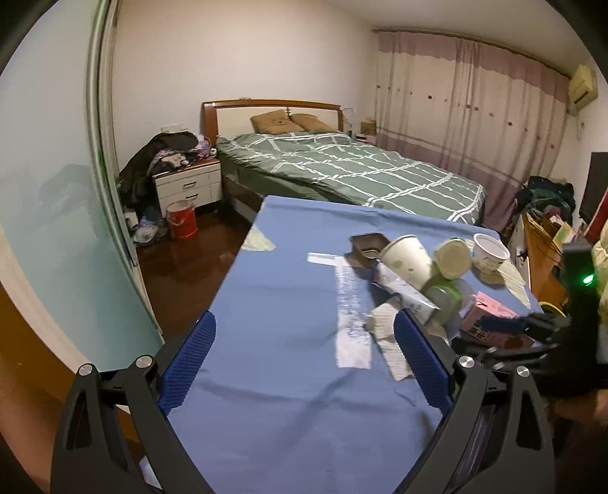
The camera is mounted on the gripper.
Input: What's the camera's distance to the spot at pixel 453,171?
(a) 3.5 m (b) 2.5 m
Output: (b) 2.5 m
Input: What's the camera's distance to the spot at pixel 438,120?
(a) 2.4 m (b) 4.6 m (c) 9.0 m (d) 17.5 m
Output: (a) 2.4 m
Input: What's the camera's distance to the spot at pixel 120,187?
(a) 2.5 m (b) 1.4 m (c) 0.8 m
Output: (b) 1.4 m
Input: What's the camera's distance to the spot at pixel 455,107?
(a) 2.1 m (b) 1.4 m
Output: (a) 2.1 m
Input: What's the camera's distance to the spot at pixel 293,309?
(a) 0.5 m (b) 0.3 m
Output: (b) 0.3 m
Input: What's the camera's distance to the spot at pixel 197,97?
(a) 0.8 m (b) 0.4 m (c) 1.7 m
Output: (c) 1.7 m
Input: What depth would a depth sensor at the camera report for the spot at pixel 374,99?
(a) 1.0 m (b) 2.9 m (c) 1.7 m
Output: (b) 2.9 m
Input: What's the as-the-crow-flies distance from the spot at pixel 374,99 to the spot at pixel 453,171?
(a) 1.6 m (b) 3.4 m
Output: (a) 1.6 m
